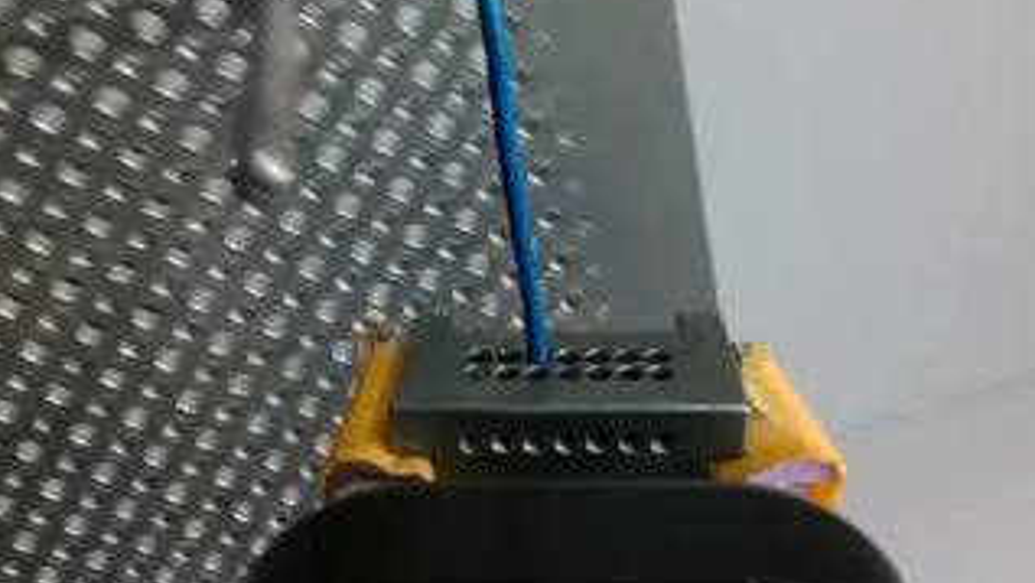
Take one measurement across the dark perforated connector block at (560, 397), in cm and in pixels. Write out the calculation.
Actual size ≈ 4.0 cm
Edge pixels: (398, 397), (743, 397)
Size in pixels = 743 − 398 = 345 px
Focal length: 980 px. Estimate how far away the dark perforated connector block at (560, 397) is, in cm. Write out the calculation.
Distance = focal length × actual size / size in pixels = 980 × 4.0 / 345 = 11.4 cm
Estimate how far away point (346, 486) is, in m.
0.114
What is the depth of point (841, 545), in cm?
8.1
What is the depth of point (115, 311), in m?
0.353
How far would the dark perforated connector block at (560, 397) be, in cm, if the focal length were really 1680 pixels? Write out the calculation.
Distance = focal length × actual size / size in pixels = 1680 × 4.0 / 345 = 19.5 cm
